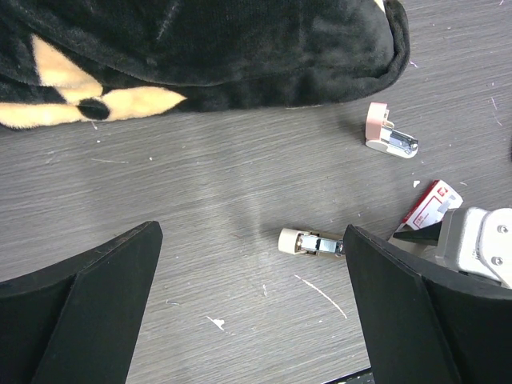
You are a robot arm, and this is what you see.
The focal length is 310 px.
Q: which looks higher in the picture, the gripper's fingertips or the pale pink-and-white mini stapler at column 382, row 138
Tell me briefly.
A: In the picture, the pale pink-and-white mini stapler at column 382, row 138 appears higher than the gripper's fingertips.
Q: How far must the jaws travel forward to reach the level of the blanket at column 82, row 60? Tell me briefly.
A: Roughly 14.4 centimeters ahead of the tips.
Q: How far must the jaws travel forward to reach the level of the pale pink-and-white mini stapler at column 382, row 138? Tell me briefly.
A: Roughly 18.7 centimeters ahead of the tips.
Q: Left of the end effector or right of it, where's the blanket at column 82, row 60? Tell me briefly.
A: Left!
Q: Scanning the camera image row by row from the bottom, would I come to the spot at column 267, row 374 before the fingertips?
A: Yes.
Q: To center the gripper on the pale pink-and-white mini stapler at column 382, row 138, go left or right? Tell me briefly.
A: Right, I think.
